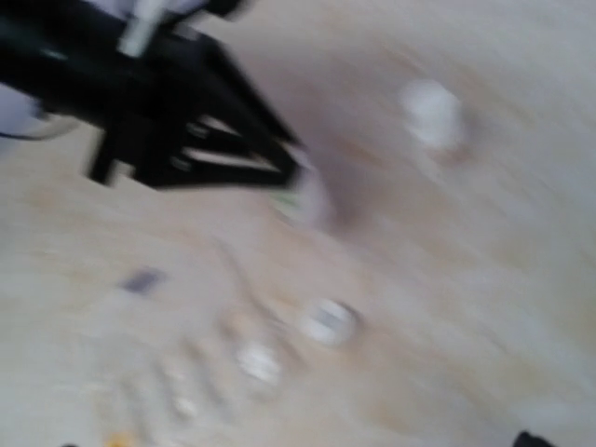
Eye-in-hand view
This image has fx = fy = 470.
farthest of the surface at (537,426) and the surface at (529,83) ... the surface at (529,83)
greater camera distance (the surface at (423,371), the surface at (118,77)) ... the surface at (423,371)
the surface at (449,116) z-depth ... 0.276 m
viewer distance to the surface at (318,142) ... 0.394 m
